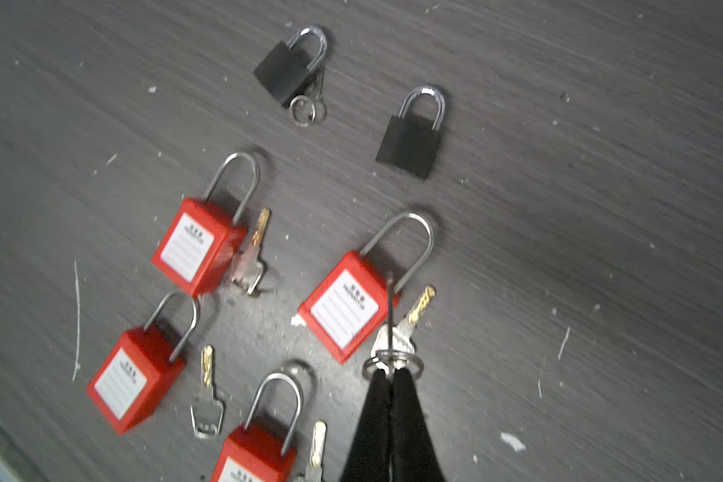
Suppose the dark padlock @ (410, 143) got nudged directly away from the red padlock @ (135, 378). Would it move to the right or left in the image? right
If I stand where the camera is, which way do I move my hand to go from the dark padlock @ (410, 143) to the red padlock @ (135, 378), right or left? left
